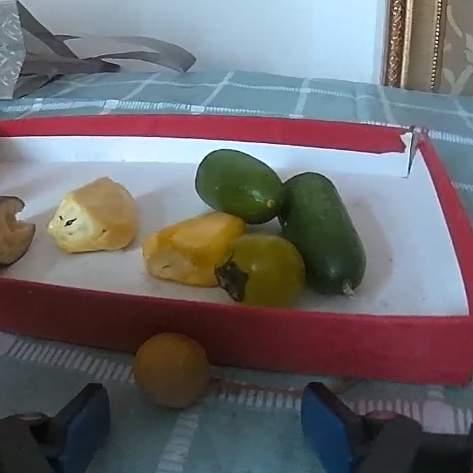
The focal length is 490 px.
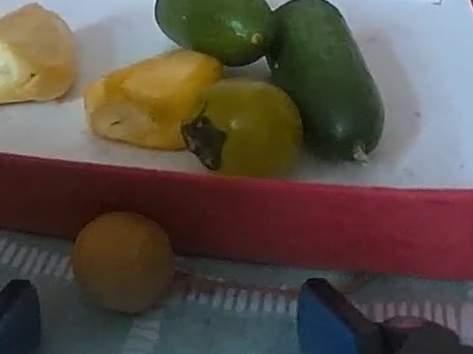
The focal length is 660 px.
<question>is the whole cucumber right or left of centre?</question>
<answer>right</answer>
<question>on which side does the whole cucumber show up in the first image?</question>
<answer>right</answer>
